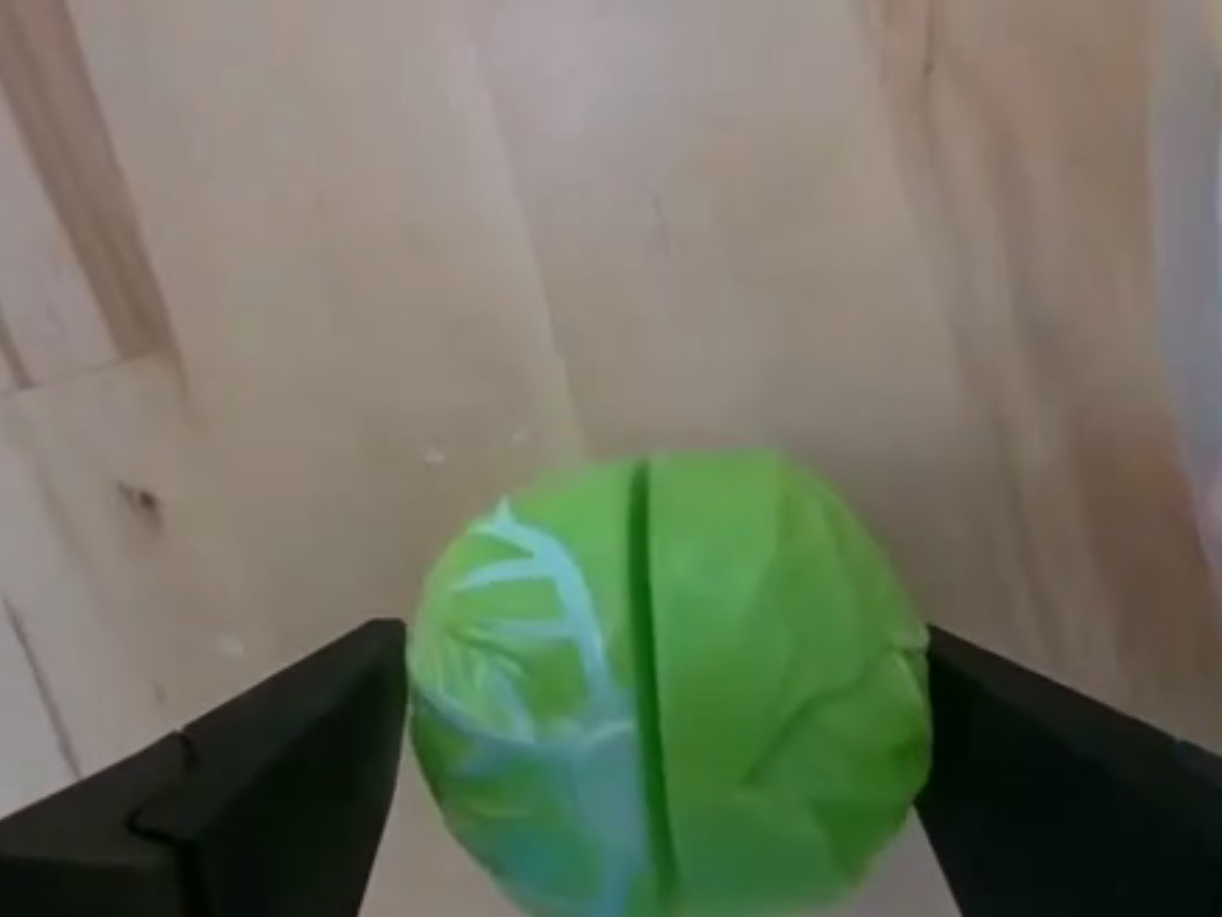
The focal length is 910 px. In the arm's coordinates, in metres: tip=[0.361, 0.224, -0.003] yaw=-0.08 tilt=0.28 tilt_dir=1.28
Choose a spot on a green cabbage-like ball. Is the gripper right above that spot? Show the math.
Green cabbage-like ball: pixel (664, 700)
Going straight down, the gripper lands at: (670, 670)
Gap right in the image ~ -0.005 m
Gap up in the image ~ 0.005 m (measured parallel to the ground, though from here the point appears below the landing spot)
Image right, in the arm's axes = (cos(yaw), sin(yaw)) = (cos(-0.08), sin(-0.08)) = (0.997, -0.080)
Image up, in the arm's axes = (-sin(yaw), cos(yaw)) = (0.080, 0.997)
Move = gap right * image right + gap up * image up = -0.005 * (0.997, -0.080) + 0.005 * (0.080, 0.997) = (-0.005, 0.005) m
Target = tip + move = (0.361, 0.224) + (-0.005, 0.005) = (0.356, 0.229) m
Length of the move = sqrt((-0.005)**2 + 0.005**2) = 0.007 m
Lined up (within 0.02 m)? 0.007 < 0.02, so yes
